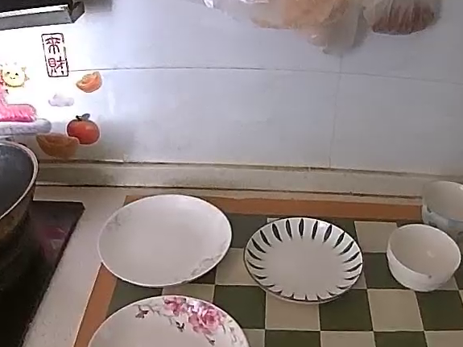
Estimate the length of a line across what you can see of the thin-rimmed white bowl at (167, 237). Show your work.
Real span ≈ 21.1 cm
Opposite edges: (101, 256), (230, 223)
Span in pixels = √((230 - 101)² + (256 - 223)²) = 133 px
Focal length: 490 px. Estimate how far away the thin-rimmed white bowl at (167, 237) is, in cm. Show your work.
Depth = focal length × real span / span in pixels = 490 × 21.1 / 133 = 77.7 cm
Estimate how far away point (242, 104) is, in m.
0.807
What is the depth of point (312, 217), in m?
0.845
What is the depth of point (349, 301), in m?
0.699
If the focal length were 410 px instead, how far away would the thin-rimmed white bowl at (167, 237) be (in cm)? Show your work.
Depth = focal length × real span / span in pixels = 410 × 21.1 / 133 = 65.0 cm
